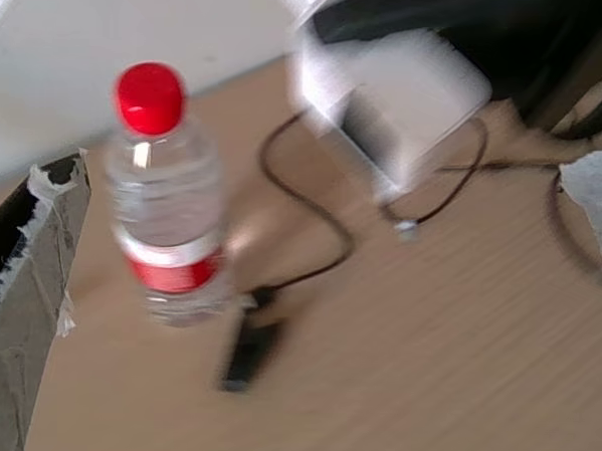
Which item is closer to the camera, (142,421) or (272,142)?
(142,421)

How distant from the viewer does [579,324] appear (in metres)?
0.503

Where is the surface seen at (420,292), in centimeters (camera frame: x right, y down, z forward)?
(9.4, 5.3, 52.1)

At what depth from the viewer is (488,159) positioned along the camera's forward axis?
0.600m

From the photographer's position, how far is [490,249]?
0.543m

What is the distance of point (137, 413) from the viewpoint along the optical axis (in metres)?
0.464

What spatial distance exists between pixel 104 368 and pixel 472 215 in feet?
1.064

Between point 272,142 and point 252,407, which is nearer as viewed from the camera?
point 252,407

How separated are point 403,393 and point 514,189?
0.220m

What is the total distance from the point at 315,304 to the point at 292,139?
17.7 cm

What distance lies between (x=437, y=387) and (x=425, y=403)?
1.5 centimetres

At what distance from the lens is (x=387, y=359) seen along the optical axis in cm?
48.7

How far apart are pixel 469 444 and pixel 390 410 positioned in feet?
0.186

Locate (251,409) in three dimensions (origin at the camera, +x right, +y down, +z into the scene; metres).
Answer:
(-0.035, 0.129, 0.465)

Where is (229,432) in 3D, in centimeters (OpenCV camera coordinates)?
(-5.0, 14.3, 45.5)

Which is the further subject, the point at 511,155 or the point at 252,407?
the point at 511,155

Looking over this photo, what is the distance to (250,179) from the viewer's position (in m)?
0.586

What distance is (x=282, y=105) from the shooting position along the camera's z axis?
63.5cm

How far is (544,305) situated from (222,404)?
0.839ft

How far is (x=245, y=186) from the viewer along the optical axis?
22.93 inches

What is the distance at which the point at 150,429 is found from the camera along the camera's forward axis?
457mm
